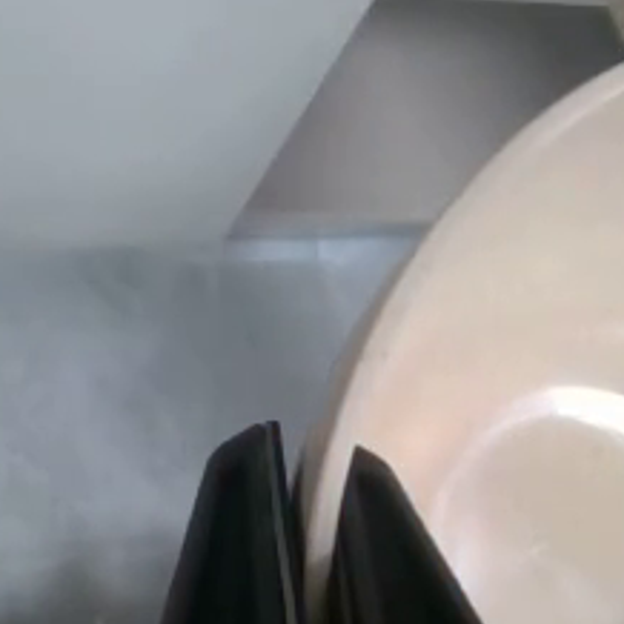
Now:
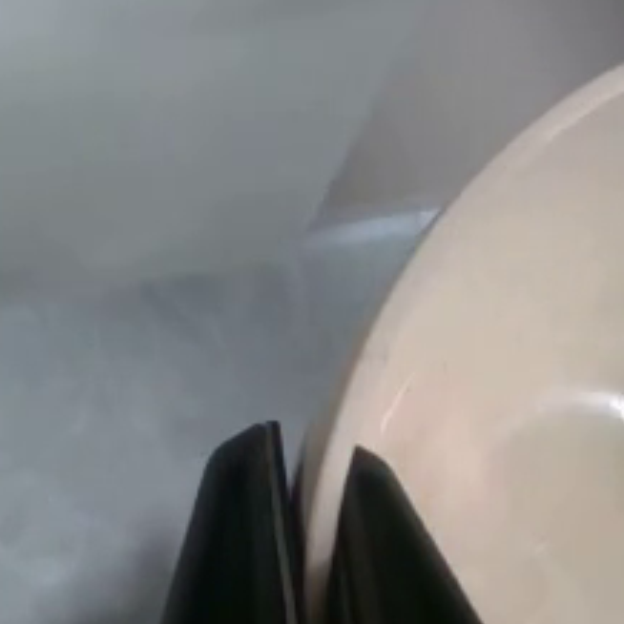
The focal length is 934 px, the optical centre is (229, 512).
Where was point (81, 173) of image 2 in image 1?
[82, 125]
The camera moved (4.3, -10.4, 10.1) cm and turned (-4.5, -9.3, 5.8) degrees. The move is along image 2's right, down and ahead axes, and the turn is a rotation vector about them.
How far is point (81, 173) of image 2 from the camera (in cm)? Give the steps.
Same point in image 1: (82, 125)
Lens distortion: small
Corrected for the turn = (82, 125) rotated by (4.5, 9.3, -5.8) degrees = (189, 53)
Disparity in y = 53 - 173 = -120 px
Pixels from centre = 53 - 512 = -459 px
Depth = (focal length * move down - pixels from centre * move ahead) / disparity = (934 * (-10.4) - (-459) * 10.1) / (-120) = (-9713.6 - (-4635.9)) / (-120) = -5077.7 / (-120) = 42.3 cm
